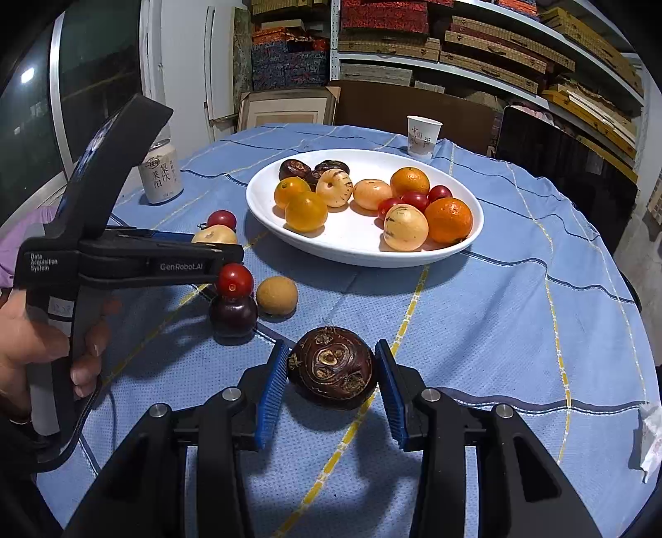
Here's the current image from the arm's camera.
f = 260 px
To get to the cherry tomato located at [235, 282], must the small orange fruit located at [449, 217] move right or left in the picture?
Answer:
Left.
Imagine the robot picked up the dark fruit located at [332, 368] and placed it at the small orange fruit located at [449, 217]. Would it have moved the object closer to the camera or farther from the camera?
Answer:
Farther.
Is the dark fruit located at [332, 368] under 1.7 cm across?
Answer:
No.
Measured against the dark fruit located at [332, 368], does the small orange fruit located at [449, 217] sit left or right in the frame?
Answer:
Right.
